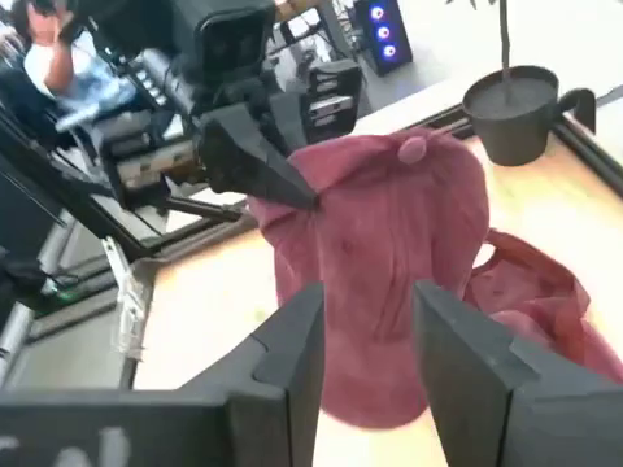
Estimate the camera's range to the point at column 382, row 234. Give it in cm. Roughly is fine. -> 24
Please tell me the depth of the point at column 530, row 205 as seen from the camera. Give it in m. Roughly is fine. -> 0.57
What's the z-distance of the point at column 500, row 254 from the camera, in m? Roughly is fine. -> 0.51
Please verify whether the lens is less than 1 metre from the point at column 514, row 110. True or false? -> true
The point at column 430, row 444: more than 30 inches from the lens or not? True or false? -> false
